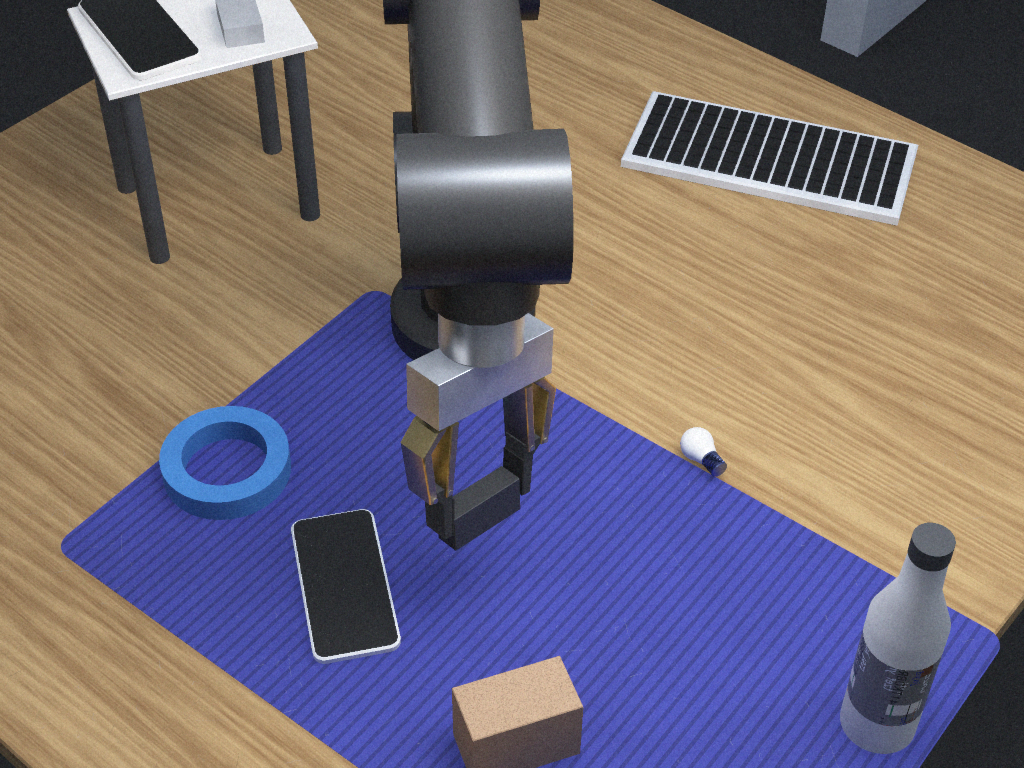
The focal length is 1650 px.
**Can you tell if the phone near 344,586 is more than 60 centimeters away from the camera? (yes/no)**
yes

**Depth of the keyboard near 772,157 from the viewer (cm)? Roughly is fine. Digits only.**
178

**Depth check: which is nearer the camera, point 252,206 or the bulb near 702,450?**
bulb near 702,450

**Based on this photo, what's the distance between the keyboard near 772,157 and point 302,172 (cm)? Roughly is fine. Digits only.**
51

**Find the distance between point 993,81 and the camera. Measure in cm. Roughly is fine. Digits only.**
324

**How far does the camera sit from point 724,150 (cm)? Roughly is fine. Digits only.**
179

